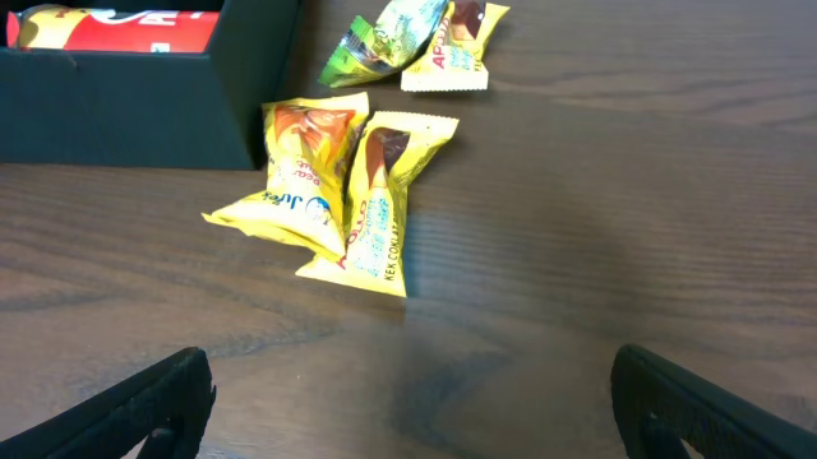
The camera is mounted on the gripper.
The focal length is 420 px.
How far forward is the green packet, measured from the fingertips along where the gripper points (centimetres)? Number only.

20.9

Where does the green packet lie vertically with respect to the gripper's line of approach, according to the wrist camera (centimetres)?

up: 6.6

Which way, and how far, should the hand shift sideways to be centered on the green packet (centimetres)?

left: 1.8

